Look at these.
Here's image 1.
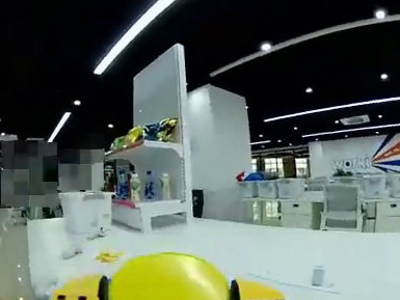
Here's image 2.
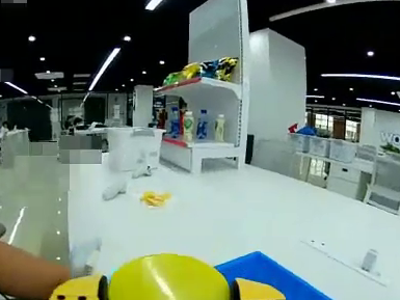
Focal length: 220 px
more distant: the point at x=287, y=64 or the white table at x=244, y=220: the point at x=287, y=64
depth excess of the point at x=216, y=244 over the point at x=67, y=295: 1.5ft
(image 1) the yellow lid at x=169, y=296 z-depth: 0.3ft
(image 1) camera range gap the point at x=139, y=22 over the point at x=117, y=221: 1.4ft
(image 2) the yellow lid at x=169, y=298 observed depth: 0.3ft
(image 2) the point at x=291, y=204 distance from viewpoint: 2.6ft
